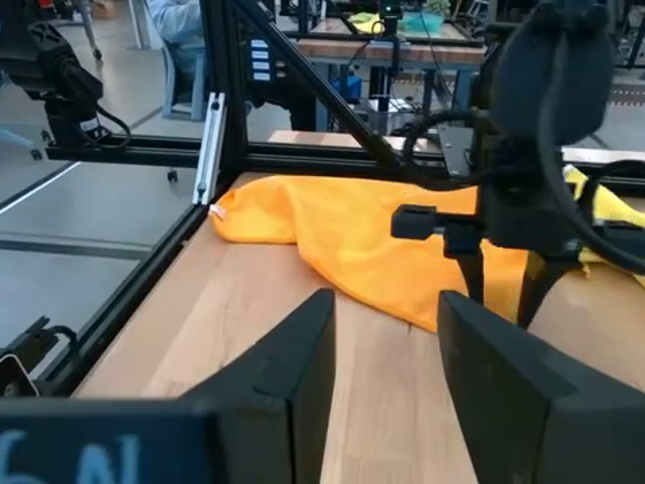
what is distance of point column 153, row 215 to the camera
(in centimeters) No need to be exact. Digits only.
222
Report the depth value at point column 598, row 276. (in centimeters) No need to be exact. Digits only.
41
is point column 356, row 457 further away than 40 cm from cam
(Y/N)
N
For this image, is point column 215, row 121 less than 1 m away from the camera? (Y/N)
Y
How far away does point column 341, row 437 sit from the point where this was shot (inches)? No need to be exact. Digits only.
11
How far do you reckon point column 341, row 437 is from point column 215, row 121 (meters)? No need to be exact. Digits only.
0.43
